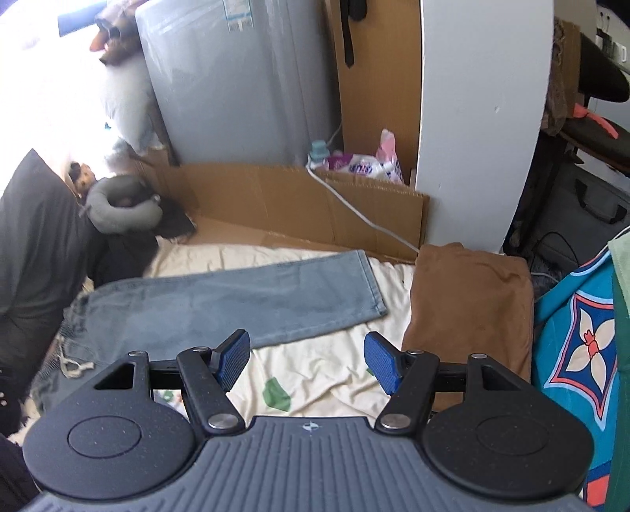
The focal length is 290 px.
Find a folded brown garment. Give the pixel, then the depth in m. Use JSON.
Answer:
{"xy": [469, 299], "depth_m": 0.519}

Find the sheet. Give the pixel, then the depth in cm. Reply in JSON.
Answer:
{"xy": [315, 378], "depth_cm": 56.7}

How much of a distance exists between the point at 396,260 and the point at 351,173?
0.26m

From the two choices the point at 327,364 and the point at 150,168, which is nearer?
the point at 327,364

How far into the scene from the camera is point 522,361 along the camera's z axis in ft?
1.41

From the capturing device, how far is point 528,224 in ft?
2.37

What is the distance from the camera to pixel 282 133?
714 mm

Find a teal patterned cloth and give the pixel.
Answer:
(583, 347)

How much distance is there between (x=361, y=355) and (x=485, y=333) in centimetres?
25.8

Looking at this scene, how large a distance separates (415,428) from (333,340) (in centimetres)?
57.9

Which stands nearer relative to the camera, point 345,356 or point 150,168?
point 345,356

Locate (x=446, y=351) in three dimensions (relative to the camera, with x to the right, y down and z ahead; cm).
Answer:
(22.6, 14.4, 47.6)

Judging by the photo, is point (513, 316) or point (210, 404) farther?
point (513, 316)

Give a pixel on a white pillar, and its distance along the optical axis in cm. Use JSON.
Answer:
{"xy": [477, 118], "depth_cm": 45.5}

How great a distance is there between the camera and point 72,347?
0.59m

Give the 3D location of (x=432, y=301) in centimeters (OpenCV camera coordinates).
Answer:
(21.4, 6.1, 52.8)

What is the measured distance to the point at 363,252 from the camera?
76.2cm

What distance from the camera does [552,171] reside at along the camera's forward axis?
2.114 ft

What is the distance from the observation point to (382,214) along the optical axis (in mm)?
688

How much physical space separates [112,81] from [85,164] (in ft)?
1.10

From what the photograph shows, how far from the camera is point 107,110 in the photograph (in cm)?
66.1

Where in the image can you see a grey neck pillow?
(122, 205)
